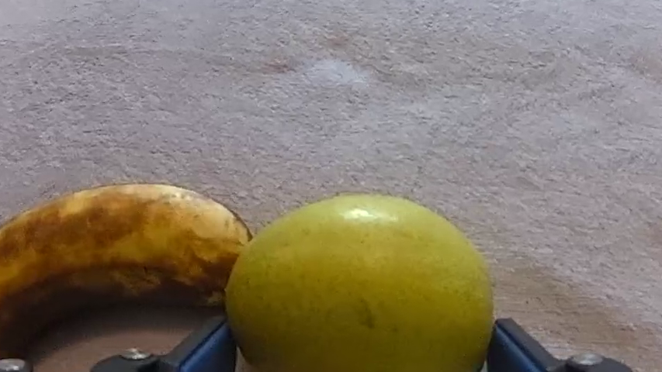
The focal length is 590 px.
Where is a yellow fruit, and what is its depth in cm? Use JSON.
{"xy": [361, 301], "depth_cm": 11.2}
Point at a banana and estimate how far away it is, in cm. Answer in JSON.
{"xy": [81, 252], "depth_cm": 15.9}
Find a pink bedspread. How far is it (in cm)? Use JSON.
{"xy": [589, 11], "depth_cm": 26.6}
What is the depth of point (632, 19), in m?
0.260
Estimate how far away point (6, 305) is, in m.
0.151
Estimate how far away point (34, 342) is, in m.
0.167
